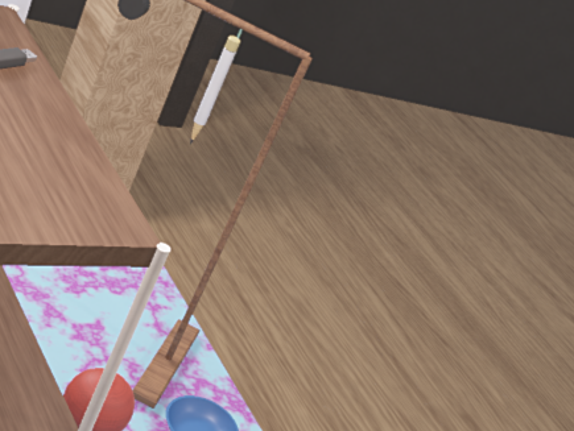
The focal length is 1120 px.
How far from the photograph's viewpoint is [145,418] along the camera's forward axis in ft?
3.89

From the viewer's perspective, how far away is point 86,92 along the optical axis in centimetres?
274.1

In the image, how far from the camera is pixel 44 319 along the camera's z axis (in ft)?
4.11

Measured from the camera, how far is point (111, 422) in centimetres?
109.6

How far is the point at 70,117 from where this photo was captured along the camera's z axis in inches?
33.33

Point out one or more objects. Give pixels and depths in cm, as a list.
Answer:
- USB stick (7, 58): 86.3 cm
- marker (215, 85): 110.6 cm

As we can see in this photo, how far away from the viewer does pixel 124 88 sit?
2.76 meters
